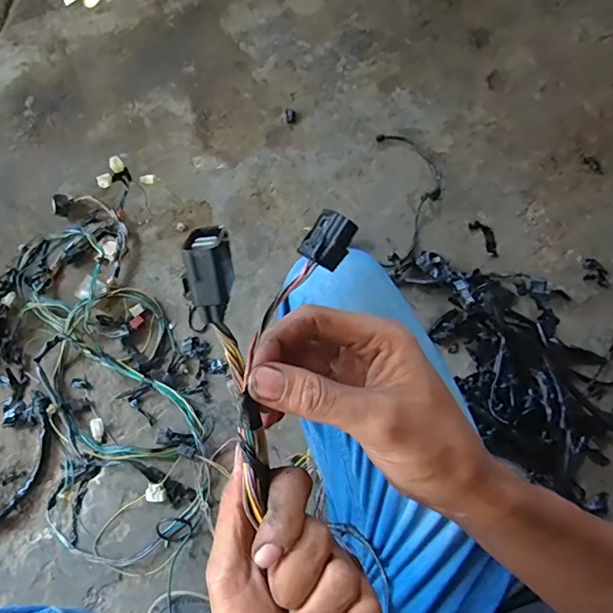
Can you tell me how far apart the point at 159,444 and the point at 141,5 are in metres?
0.92

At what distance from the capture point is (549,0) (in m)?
1.12

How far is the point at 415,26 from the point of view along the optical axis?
107.7cm

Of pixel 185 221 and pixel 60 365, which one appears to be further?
pixel 185 221

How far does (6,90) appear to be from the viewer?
0.89 metres

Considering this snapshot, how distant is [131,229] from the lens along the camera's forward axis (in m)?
0.83

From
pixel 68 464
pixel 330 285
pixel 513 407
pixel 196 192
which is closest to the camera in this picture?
pixel 330 285

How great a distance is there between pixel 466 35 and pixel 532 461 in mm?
852

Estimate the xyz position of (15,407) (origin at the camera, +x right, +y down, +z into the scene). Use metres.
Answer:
(-0.477, 0.163, 0.701)

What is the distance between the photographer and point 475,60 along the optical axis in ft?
3.48

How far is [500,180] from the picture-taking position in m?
0.96

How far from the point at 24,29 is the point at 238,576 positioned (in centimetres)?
114.4

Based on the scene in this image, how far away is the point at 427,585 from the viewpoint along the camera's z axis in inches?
17.58

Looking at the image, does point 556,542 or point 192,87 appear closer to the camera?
point 556,542

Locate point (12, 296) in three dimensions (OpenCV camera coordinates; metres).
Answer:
(-0.504, -0.018, 0.745)

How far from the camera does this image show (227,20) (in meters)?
1.04

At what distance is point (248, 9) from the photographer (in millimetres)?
1054

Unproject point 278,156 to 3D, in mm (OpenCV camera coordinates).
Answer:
(-61, -282, 927)

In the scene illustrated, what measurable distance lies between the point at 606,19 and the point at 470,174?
491 mm

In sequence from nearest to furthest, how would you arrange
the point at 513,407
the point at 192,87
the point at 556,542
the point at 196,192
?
1. the point at 556,542
2. the point at 513,407
3. the point at 196,192
4. the point at 192,87

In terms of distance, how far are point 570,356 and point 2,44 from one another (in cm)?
121.5

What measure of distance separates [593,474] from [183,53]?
1072 millimetres

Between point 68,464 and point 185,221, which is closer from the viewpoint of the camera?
point 68,464
